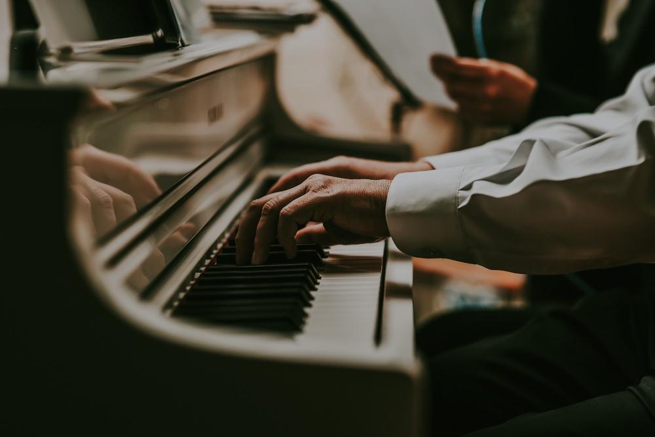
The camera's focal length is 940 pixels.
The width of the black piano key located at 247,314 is 10 mm.
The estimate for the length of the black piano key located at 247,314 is 91 mm.
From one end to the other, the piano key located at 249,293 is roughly 93 mm.
